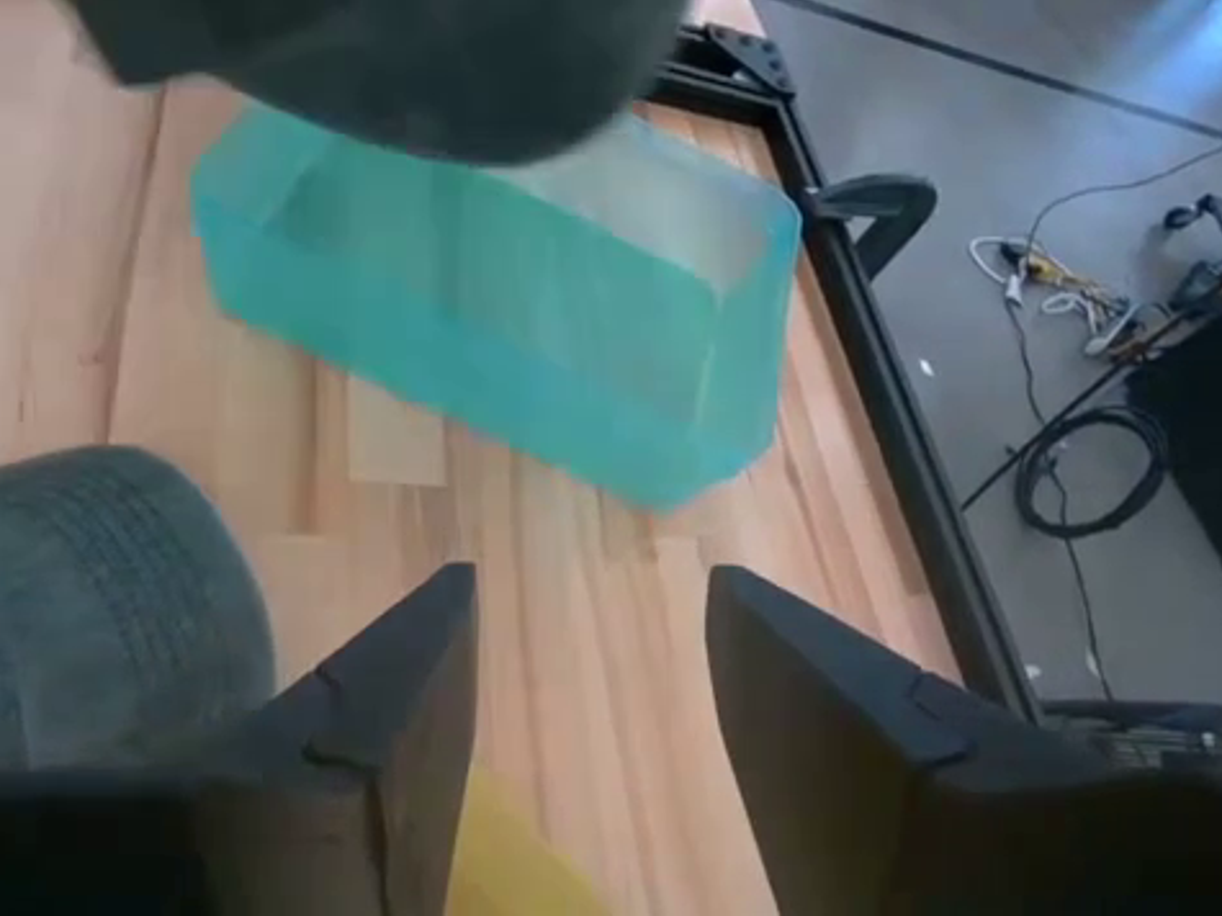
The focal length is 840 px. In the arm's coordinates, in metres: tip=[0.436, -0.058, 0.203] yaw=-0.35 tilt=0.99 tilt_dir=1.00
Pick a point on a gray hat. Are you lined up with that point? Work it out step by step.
Gray hat: at (6, 621)
Going straight down, the gripper lands at: (354, 852)
Offset right in the image ~ -0.113 m
Offset up in the image ~ 0.046 m
Image right, in the arm's axes = (cos(yaw), sin(yaw)) = (cos(-0.35), sin(-0.35)) = (0.939, -0.343)
Image up, in the arm's axes = (-sin(yaw), cos(yaw)) = (0.343, 0.939)
Move = offset right * image right + offset up * image up = -0.113 * (0.939, -0.343) + 0.046 * (0.343, 0.939) = (-0.090, 0.082) m
Goal = tip + move = (0.436, -0.058) + (-0.090, 0.082) = (0.346, 0.024) m
Distance to move = sqrt((-0.090)**2 + 0.082**2) = 0.122 m
Lined up (within 0.02 m)? 0.122 >= 0.02, so no
